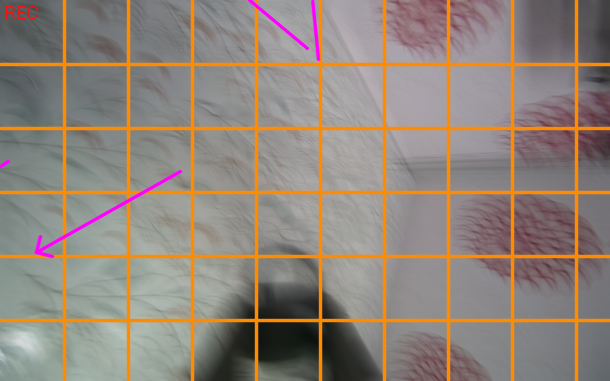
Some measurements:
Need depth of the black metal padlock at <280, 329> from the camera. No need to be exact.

Approximately 3 inches.

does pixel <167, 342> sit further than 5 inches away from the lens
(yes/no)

Yes.

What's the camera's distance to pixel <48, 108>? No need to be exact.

Approximately 7 inches.

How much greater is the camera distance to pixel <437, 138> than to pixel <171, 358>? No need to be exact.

Approximately 15 inches.

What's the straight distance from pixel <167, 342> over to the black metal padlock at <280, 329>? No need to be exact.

Approximately 10 inches.

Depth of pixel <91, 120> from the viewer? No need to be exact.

Approximately 8 inches.

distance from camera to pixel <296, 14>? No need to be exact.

Approximately 15 inches.

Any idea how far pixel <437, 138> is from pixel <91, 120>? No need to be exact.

Approximately 30 inches.

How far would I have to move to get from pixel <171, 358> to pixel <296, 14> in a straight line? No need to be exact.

Approximately 20 inches.

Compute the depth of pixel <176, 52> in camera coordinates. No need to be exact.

Approximately 10 inches.

